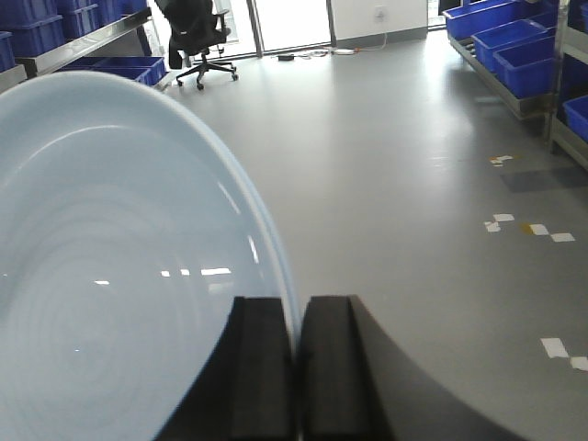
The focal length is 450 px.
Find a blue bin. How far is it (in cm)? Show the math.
Position in the image: (517, 32)
Opposite edges: (477, 57), (531, 21)
Span in the image = sqrt((531 - 477)^2 + (57 - 21)^2) = 65 px
Physical span: about 41.2 cm
Distance from the camera = focal length * physical span / span in the image = 450 * 41.2 / 65 = 285.2 cm
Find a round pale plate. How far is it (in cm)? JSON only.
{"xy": [135, 225], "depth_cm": 24.7}
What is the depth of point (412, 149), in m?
2.515
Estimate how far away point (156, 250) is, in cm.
23.8
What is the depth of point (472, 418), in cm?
6.9
